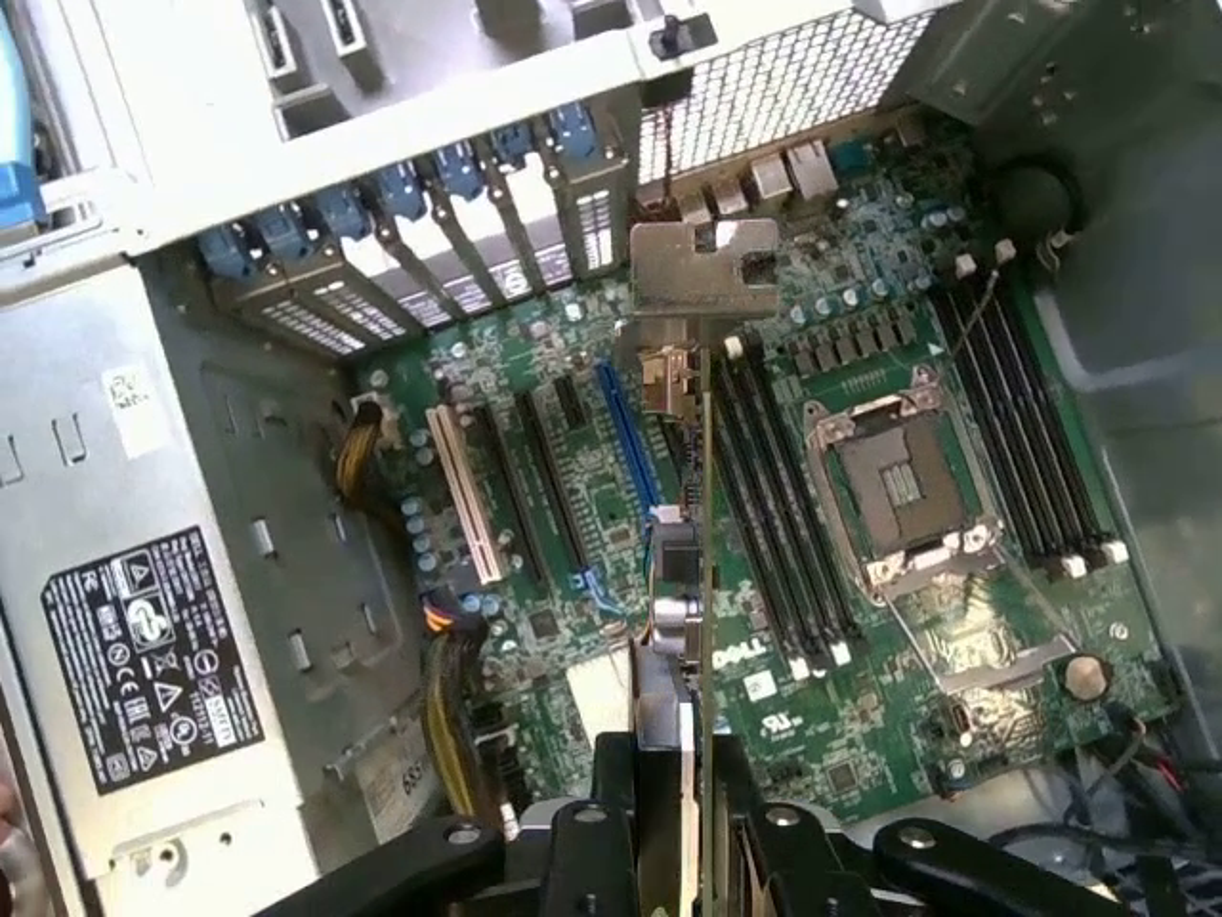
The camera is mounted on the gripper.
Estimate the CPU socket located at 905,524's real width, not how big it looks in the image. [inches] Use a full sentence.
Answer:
The CPU socket located at 905,524 is approximately 3.0 in in width.
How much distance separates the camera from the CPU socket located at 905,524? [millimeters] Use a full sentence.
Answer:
Seen from the camera, the CPU socket located at 905,524 lies at a depth of 354 mm.
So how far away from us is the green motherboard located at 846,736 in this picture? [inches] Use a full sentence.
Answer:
The range from the camera to the green motherboard located at 846,736 is 13.7 in.
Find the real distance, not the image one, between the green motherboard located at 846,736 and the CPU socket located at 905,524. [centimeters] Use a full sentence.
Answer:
The vector from the green motherboard located at 846,736 to the CPU socket located at 905,524 has a length of 10.3 cm.
